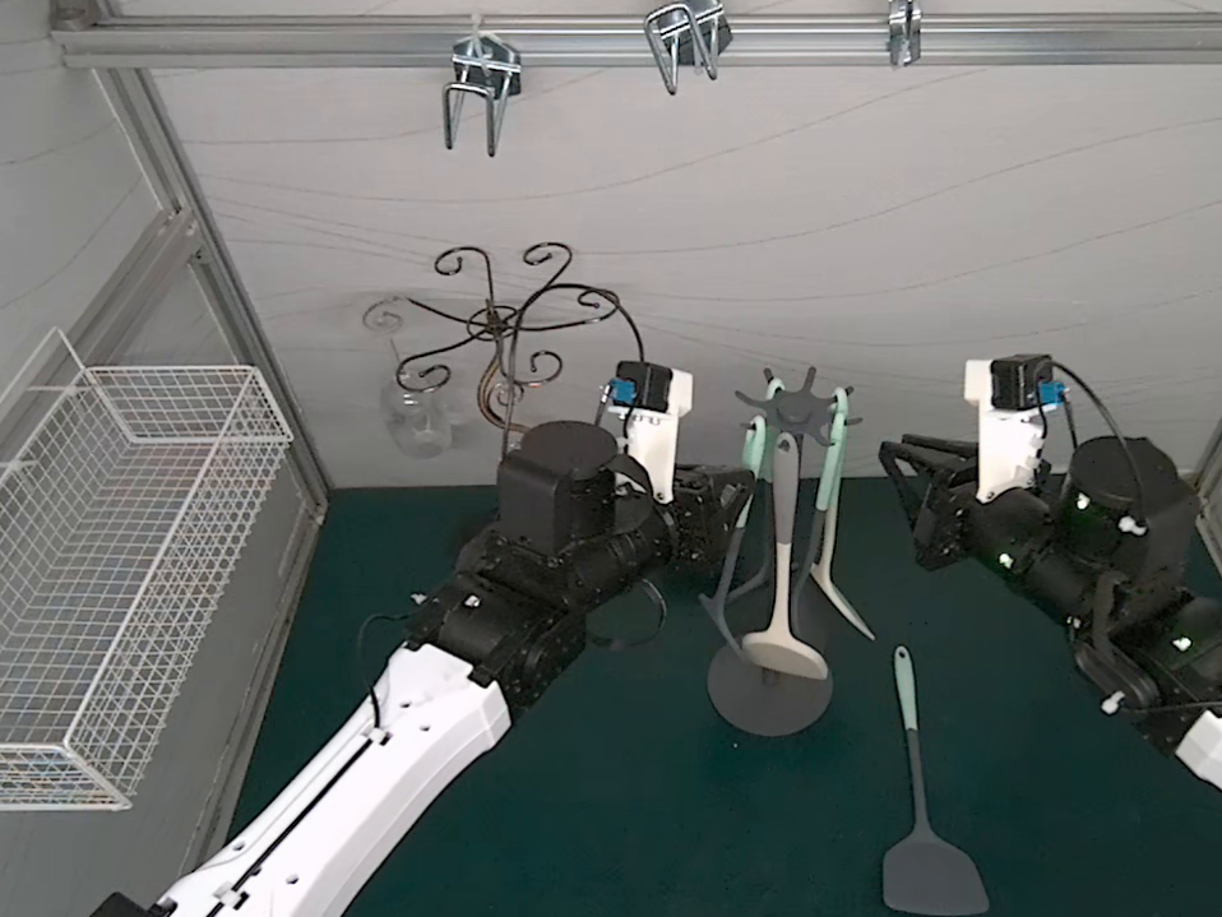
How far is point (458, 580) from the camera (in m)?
0.567
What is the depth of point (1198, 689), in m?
0.505
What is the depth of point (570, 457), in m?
0.537
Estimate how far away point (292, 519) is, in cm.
122.5
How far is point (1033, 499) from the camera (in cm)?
60.6
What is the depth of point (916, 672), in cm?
104.8
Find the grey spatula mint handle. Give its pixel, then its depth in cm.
(926, 875), 88.6 cm
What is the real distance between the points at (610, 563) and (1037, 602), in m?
0.273
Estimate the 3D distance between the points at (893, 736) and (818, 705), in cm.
8.6
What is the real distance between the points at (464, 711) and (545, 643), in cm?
6.0
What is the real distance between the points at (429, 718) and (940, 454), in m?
0.369
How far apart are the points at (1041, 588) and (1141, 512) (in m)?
0.097
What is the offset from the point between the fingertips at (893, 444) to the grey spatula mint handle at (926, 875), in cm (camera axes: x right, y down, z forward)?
6.5, 38.3, 19.3
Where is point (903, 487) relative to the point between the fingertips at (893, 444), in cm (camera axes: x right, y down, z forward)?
0.3, 3.4, -2.3
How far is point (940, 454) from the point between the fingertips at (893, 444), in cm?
6.3
